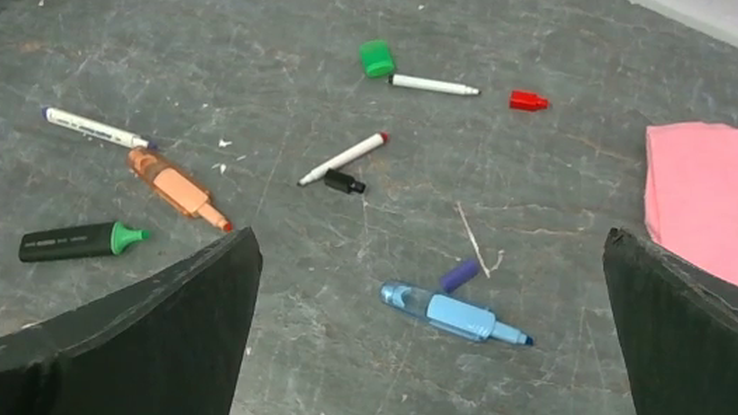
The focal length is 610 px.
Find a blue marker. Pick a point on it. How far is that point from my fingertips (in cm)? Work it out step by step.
Where the fingertips would meet: pixel (431, 241), depth ≈ 15.0 cm
Blue marker: pixel (463, 318), depth ≈ 44.3 cm
Forward = object depth - fingertip depth = 44.3 - 15.0 = 29.3 cm
Right of the fingertips ≈ 2.1 cm
Down from the fingertips ≈ 9.0 cm
Straight-line distance = √(forward² + right² + down²) = √(29.3² + 2.1² + 9.0²) = 30.7 cm
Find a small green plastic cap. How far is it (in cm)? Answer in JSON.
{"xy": [376, 52], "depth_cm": 56.2}
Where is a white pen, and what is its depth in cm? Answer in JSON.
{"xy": [62, 118], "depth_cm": 52.7}
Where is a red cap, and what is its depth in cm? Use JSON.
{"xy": [525, 101], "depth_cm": 54.1}
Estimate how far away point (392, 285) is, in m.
0.458
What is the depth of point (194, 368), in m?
0.110
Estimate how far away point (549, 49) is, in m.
0.582
